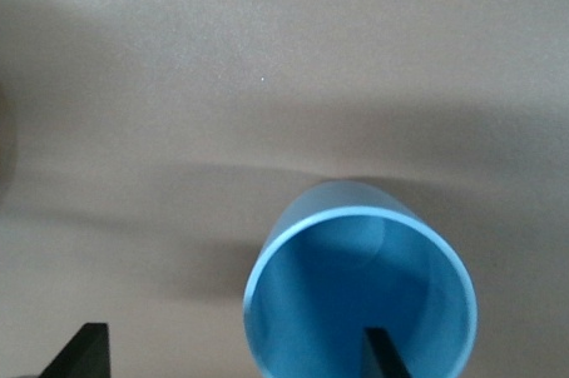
Query: How far does the light-blue cup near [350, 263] sit from the gripper fingertips?
Result: 118 millimetres
